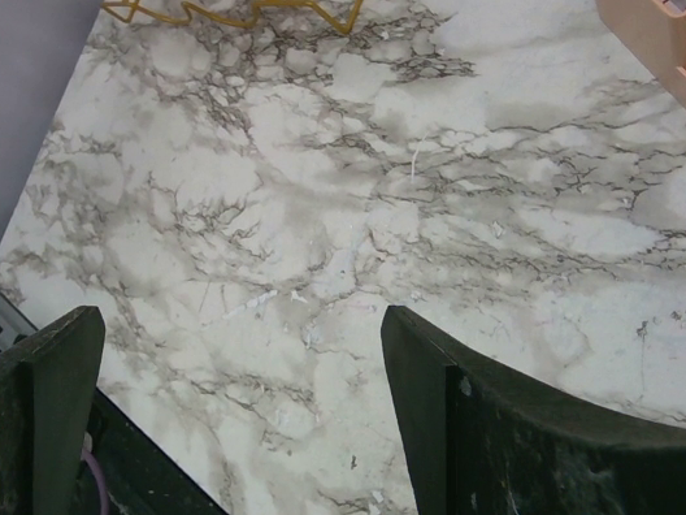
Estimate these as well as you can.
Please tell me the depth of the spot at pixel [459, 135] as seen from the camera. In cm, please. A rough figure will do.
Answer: roughly 41cm
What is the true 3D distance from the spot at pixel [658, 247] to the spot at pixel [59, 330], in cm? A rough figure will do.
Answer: roughly 32cm
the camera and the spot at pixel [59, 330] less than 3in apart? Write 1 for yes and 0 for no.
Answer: 0
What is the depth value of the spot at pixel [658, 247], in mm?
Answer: roughly 336mm
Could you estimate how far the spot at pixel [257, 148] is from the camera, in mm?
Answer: roughly 505mm
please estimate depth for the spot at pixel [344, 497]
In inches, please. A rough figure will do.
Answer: roughly 15in
